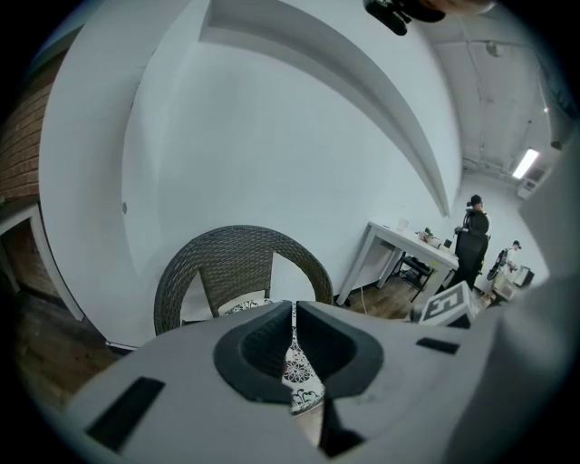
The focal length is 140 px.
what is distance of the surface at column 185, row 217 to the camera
about 409 millimetres
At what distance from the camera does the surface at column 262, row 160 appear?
about 452 millimetres
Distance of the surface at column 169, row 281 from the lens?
about 237 millimetres
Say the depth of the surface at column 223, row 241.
about 408 millimetres
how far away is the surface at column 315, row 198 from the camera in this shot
about 612 millimetres
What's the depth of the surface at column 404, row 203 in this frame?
about 1047 millimetres
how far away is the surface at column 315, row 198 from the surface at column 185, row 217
about 536 millimetres
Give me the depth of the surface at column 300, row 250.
about 543 millimetres
